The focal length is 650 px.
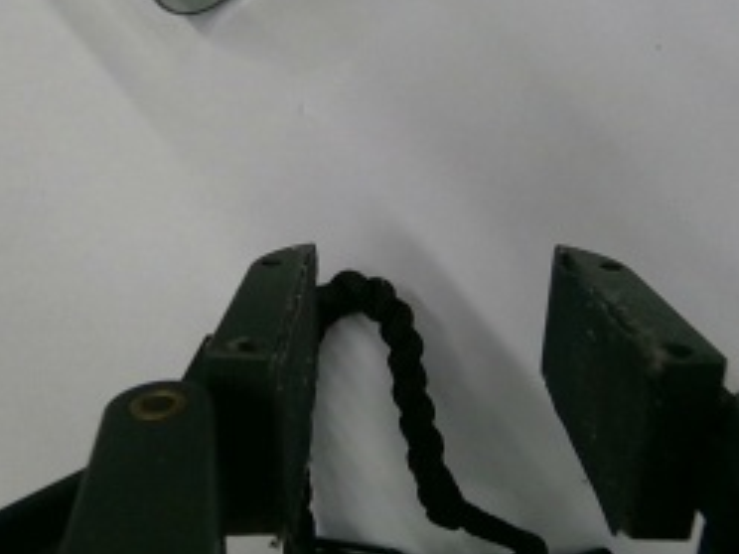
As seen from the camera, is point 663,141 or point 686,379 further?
point 663,141

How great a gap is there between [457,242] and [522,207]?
0.060 ft

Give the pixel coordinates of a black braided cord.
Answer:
(403,382)

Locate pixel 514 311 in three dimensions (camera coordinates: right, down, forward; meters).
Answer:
(0.034, 0.008, 0.152)

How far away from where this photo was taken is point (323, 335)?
152 mm

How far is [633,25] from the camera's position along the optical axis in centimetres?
16.5

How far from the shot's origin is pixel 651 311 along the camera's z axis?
7.9 centimetres

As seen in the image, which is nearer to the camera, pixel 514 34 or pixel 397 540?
pixel 397 540

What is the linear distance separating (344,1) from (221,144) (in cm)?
5.0

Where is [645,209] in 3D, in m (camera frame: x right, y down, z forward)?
(0.067, -0.016, 0.156)

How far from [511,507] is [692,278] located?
0.223ft

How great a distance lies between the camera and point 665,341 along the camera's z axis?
7.3 cm

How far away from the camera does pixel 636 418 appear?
0.073 m

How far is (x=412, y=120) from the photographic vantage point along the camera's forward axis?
0.531 ft

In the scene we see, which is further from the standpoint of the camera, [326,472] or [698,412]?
[326,472]

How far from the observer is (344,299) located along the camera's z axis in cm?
14.9

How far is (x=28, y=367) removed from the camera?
154 mm

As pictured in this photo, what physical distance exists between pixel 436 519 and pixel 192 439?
9.4cm
